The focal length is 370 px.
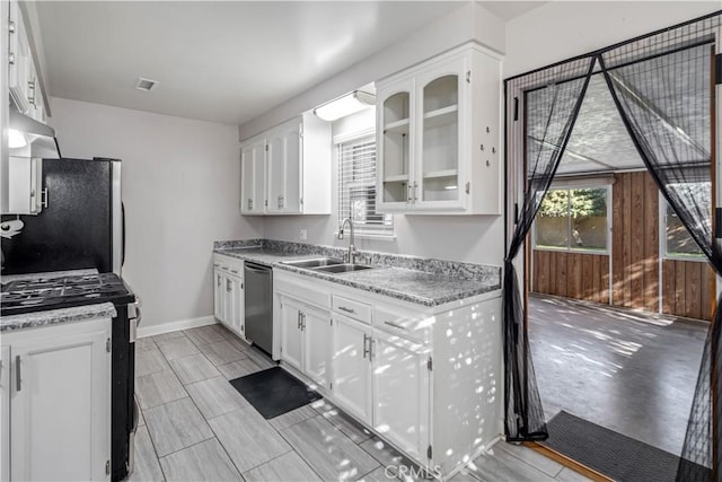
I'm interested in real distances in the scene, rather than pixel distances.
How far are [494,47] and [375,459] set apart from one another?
247cm

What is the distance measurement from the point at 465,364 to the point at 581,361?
7.39ft

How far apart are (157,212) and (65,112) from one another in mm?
1269

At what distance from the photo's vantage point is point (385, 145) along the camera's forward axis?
2.63 meters

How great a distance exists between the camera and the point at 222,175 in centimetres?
474

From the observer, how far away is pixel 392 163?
8.72 ft

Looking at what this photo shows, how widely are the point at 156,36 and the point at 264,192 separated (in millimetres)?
1966

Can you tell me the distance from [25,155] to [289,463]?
6.99ft

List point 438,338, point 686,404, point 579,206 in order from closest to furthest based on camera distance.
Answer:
point 438,338 → point 686,404 → point 579,206

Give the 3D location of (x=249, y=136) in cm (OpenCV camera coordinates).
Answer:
(-137, -129, 457)

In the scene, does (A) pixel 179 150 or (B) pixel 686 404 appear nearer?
(B) pixel 686 404

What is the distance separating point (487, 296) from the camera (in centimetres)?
220

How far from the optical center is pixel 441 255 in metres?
2.64

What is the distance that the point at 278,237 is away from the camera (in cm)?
472

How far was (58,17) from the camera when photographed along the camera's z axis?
224 cm

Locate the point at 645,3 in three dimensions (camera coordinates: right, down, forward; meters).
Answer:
(1.32, -1.10, 1.73)

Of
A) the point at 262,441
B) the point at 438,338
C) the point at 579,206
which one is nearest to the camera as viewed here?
the point at 438,338

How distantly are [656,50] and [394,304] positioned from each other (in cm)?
171

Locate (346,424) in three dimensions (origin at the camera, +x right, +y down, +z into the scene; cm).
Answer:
(-9, 121, 244)

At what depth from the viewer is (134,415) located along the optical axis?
2.10 m

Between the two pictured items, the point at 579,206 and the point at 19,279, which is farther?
the point at 579,206

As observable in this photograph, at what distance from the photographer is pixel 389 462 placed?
6.79 feet

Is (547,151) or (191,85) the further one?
(191,85)
